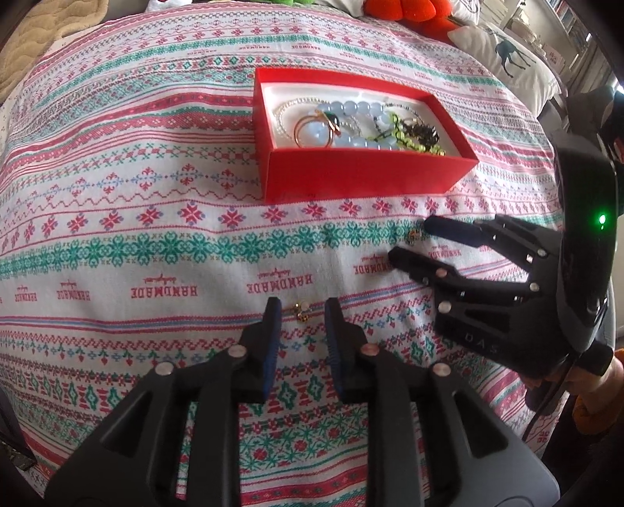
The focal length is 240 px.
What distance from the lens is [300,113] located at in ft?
0.509

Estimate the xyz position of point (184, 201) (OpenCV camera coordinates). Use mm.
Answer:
(-75, -29, 139)

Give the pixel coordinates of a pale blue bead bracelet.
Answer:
(351, 107)

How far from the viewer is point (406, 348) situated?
0.138m

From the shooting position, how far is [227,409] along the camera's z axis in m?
0.052

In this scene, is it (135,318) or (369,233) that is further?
(369,233)

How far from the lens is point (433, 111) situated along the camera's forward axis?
188 millimetres

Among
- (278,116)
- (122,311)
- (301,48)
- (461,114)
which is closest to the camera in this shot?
(122,311)

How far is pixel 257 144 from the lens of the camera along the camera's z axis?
0.164 m

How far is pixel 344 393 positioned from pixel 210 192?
0.471 ft

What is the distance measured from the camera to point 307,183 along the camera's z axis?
5.89 inches

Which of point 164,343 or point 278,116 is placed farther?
point 278,116

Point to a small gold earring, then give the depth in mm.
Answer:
(301, 312), 140 mm

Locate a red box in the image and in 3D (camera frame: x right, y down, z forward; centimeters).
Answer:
(366, 175), at (4.4, -4.8, 15.3)

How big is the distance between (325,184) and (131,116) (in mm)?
187

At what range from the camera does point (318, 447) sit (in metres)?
0.098

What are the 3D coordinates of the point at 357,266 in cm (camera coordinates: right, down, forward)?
(3.7, 1.3, 15.7)

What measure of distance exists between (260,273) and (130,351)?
95 mm

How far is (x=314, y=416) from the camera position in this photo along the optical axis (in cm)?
11.0

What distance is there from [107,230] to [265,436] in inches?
5.96
